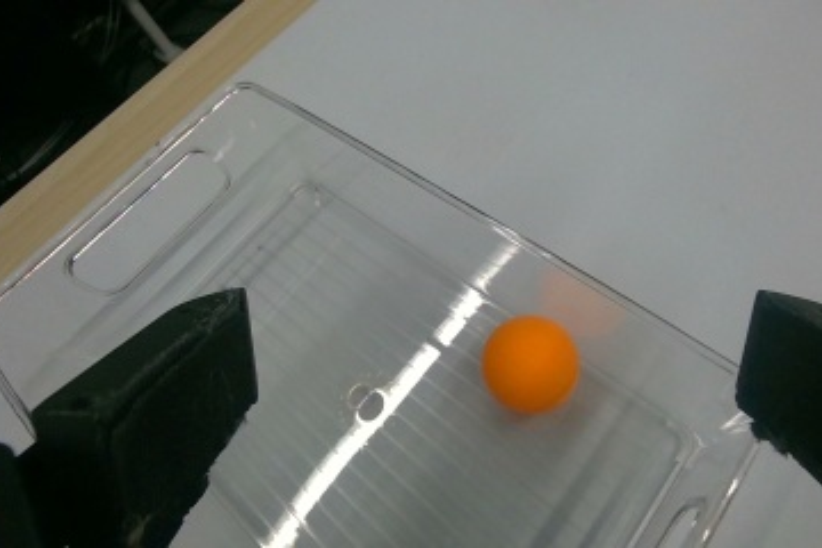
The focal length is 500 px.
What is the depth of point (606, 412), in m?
0.220
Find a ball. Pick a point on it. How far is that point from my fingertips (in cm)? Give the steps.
Where the fingertips would meet: pixel (494, 307), depth ≈ 11.4 cm
Ball: pixel (528, 364), depth ≈ 19.4 cm
Ahead = object depth − fingertip depth = 19.4 − 11.4 = 8.0 cm
Right of the fingertips ≈ 2.0 cm
Down from the fingertips ≈ 2.8 cm
Total distance = √(ahead² + right² + down²) = √(8.0² + 2.0² + 2.8²) = 8.7 cm
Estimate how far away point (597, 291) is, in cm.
24.7
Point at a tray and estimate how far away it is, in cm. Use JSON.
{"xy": [311, 284], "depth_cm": 27.4}
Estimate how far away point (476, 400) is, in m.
0.232
